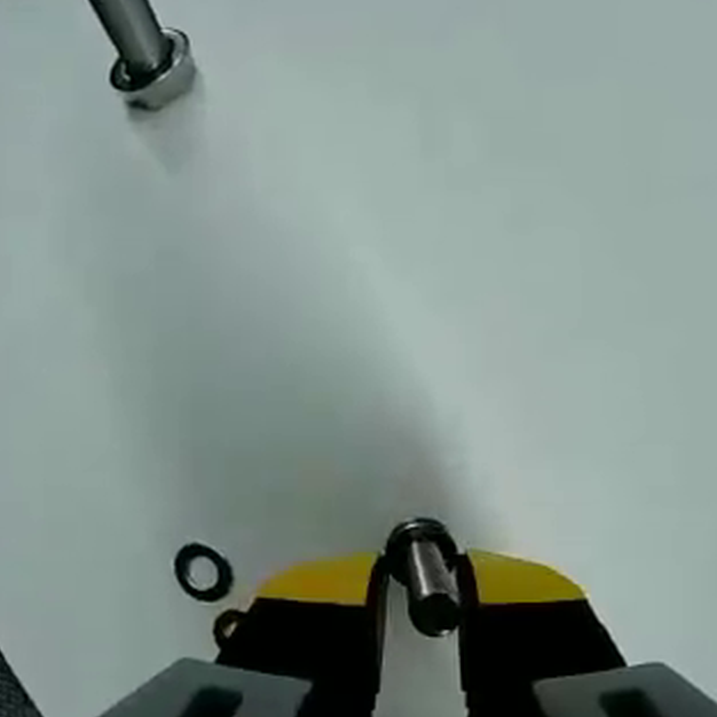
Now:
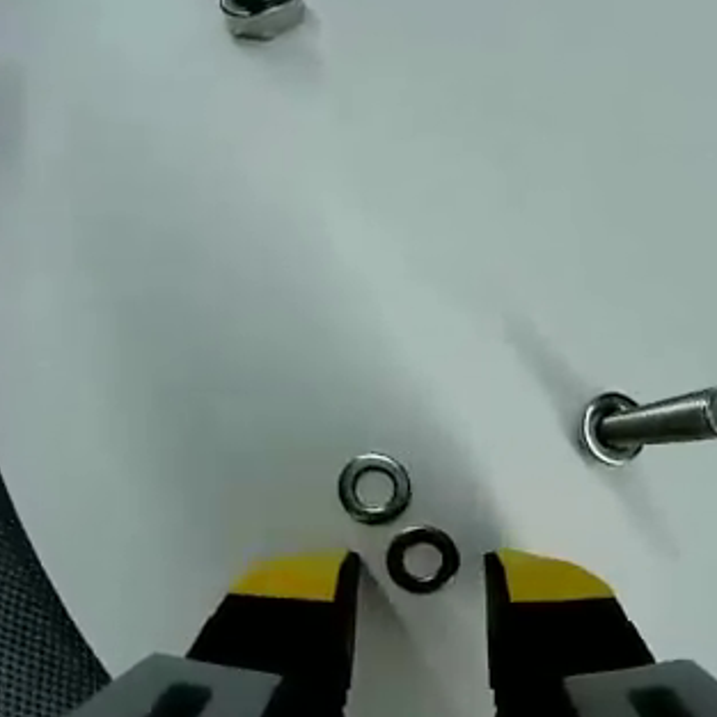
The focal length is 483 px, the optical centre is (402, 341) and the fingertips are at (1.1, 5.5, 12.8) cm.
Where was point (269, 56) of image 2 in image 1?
[158, 125]
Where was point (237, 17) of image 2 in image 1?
[122, 90]
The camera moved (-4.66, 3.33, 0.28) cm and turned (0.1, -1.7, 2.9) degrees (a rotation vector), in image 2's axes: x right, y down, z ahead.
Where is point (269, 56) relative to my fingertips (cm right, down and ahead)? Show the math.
Same point in image 1: (158, 125)
Lens distortion: too large to triangulate
Depth ≈ 16.6 cm
Right of the camera ≈ -5.4 cm
Down from the camera ≈ -11.6 cm
Offset = (right, down, depth) - fingertips = (-5.4, -11.6, 16.6) - (1.1, 5.5, 12.8) = (-6.5, -17.1, 3.8) cm
Would the fingertips close on that exact spot? no
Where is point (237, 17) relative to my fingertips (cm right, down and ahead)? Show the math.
Same point in image 1: (122, 90)
Lens distortion: too large to triangulate
Depth ≈ 15.3 cm
Right of the camera ≈ -6.7 cm
Down from the camera ≈ -13.0 cm
Offset = (right, down, depth) - fingertips = (-6.7, -13.0, 15.3) - (1.1, 5.5, 12.8) = (-7.8, -18.5, 2.5) cm
Would the fingertips close on that exact spot? no
